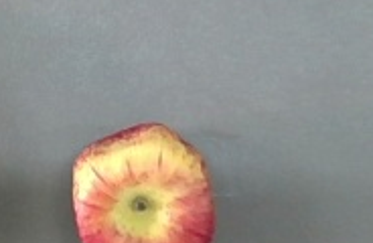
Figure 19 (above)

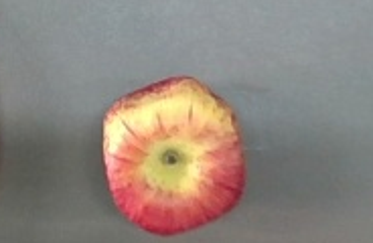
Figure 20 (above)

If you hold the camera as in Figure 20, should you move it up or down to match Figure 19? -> Up.
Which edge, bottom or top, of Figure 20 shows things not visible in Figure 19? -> Bottom.
